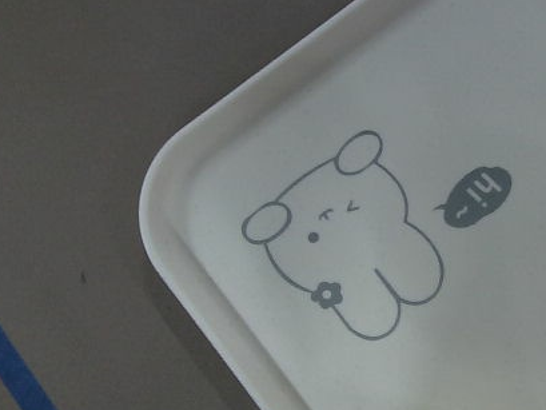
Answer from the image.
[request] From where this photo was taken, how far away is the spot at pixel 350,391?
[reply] approx. 21 cm
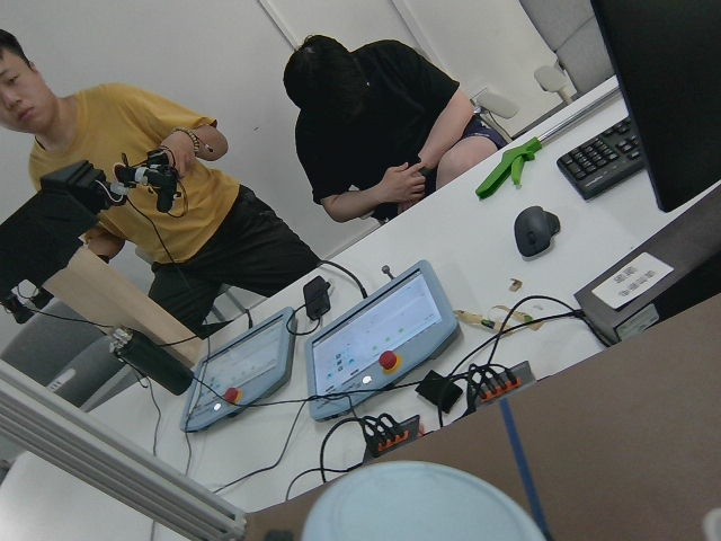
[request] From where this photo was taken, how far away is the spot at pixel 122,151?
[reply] approx. 149 cm
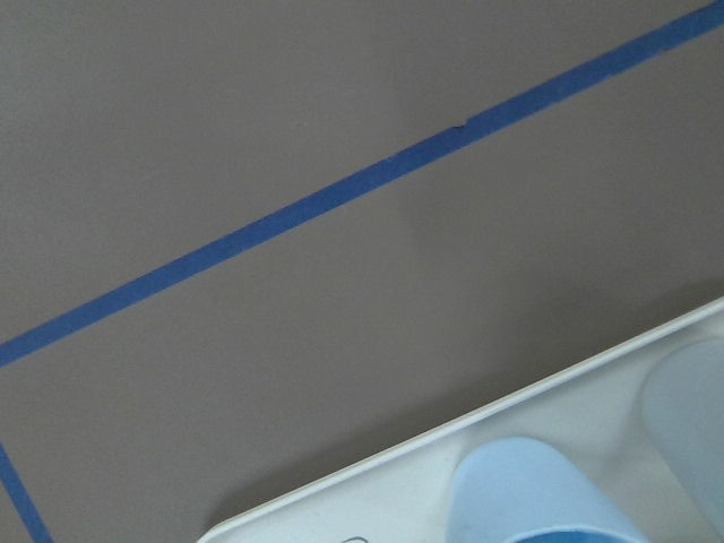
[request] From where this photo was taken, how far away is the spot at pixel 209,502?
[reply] approx. 25 cm
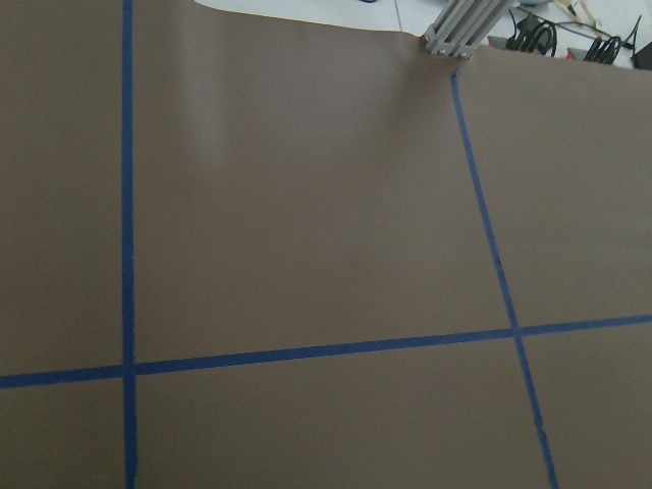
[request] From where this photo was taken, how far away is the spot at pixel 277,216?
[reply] approx. 49 cm
